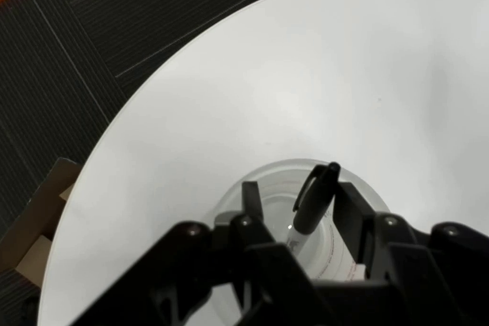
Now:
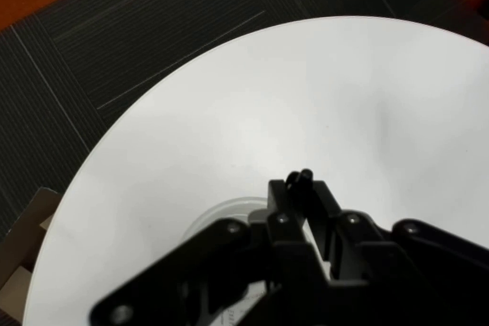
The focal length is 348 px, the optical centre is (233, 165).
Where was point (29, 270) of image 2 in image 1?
[49, 241]
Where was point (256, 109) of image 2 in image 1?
[294, 78]
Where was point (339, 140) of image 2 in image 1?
[391, 117]
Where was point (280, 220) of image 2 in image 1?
on the gripper
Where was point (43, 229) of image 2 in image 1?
[62, 201]
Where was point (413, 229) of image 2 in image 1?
on the gripper
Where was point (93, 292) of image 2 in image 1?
[110, 280]
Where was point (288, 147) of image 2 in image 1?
[331, 123]
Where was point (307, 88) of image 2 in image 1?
[356, 54]
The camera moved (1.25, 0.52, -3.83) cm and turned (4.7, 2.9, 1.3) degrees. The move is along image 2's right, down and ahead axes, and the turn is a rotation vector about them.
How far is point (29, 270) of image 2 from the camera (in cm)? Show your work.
Match in image 1: (49, 241)
Lens distortion: small
Without the rotation = (49, 241) rotated by (-4.7, -2.9, -1.3) degrees = (24, 279)
Disparity in y = 279 - 270 = 9 px, too small to triangulate
Estimated depth ≈ 87.9 cm
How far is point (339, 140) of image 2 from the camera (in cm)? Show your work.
Match in image 1: (391, 117)
Lens distortion: small
Without the rotation = (391, 117) rotated by (-4.7, -2.9, -1.3) degrees = (368, 143)
Disparity in x = 368 - 339 = 29 px
Pixels from centre = 368 - 233 = 135 px
Depth = (focal length · move right - pixels from centre · move ahead) / disparity = (348 · 1.25 - 135 · (-3.83)) / 29 = (435 - (-517.05)) / 29 = 952.05 / 29 = 32.8 cm
